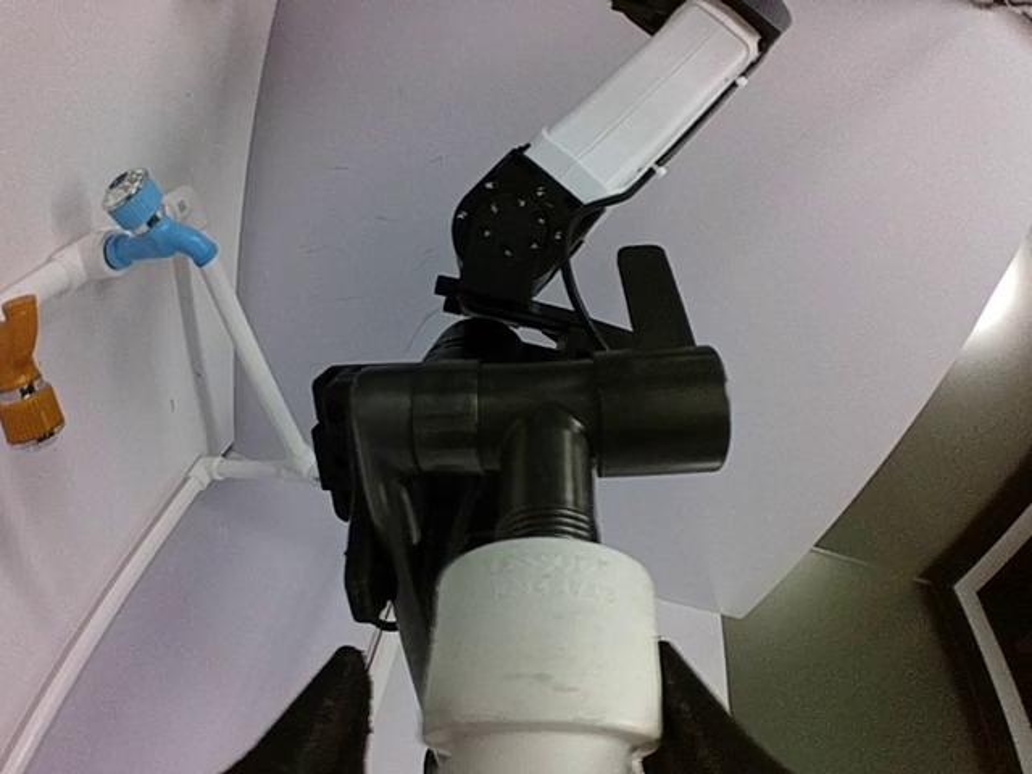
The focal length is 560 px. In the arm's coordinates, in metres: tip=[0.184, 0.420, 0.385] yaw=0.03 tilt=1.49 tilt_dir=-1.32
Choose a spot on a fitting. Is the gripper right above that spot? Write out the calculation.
Fitting: pixel (29, 410)
Spot straight below the gripper: left of the picture
Offset right in the picture: about -0.075 m, after correcting for the viewing angle (in raw pixels, the point is right of the landing spot)
Offset up in the picture: about -0.131 m
Picture right, in the arm's axes = (cos(yaw), sin(yaw)) = (cos(0.03), sin(0.03)) = (1.000, 0.030)
Picture up, in the arm's axes = (-sin(yaw), cos(yaw)) = (-0.030, 1.000)
Move = offset right * picture right + offset up * picture up = -0.075 * (1.000, 0.030) + (-0.131) * (-0.030, 1.000) = (-0.071, -0.133) m
New position = tip + move = (0.184, 0.420) + (-0.071, -0.133) = (0.113, 0.287) m
Distance to move = sqrt((-0.071)^2 + (-0.133)^2) = 0.151 m
Lined up (within 0.02 m)? 0.151 >= 0.02, so no
